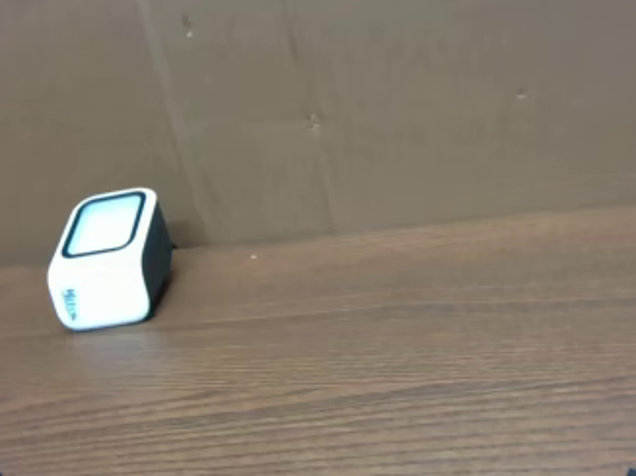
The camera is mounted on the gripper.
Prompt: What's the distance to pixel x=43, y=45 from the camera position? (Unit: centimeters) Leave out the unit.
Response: 65.0

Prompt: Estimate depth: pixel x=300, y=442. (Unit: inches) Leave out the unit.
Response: 15.0

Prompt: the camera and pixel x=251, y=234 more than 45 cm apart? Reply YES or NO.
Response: YES

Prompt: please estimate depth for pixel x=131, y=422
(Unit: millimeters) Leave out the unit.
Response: 433

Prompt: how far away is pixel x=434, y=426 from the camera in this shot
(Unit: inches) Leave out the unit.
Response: 14.5

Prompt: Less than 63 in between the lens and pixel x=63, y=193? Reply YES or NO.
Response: YES

